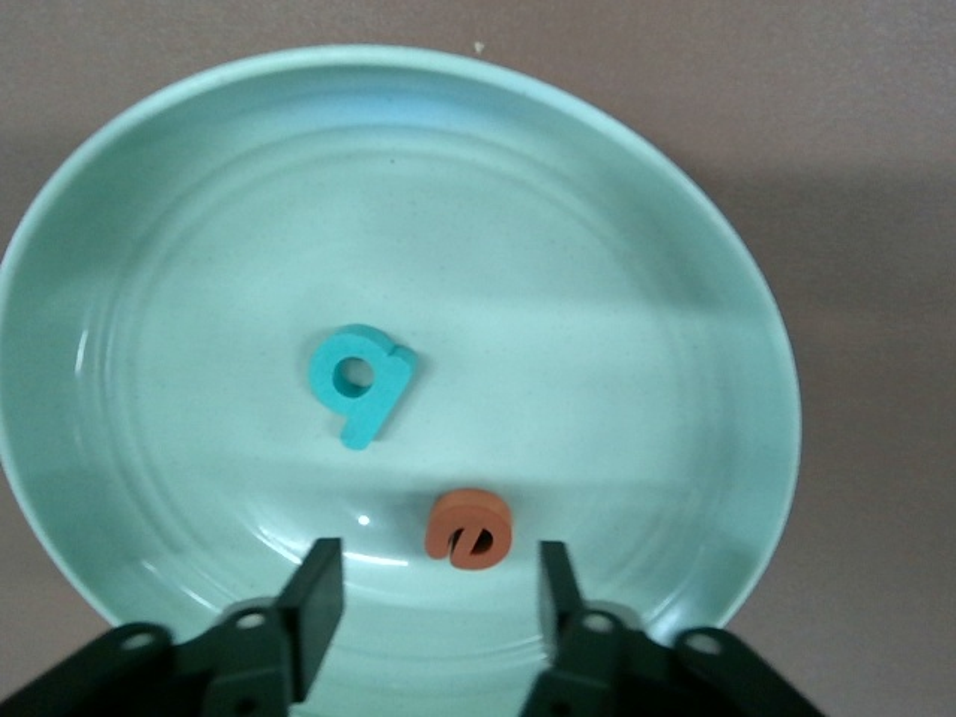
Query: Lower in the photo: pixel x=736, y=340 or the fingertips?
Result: the fingertips
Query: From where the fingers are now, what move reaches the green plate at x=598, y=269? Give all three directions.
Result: right 3.9 cm, up 8.4 cm, back 1.6 cm
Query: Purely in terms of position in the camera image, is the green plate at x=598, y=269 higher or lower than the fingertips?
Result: higher
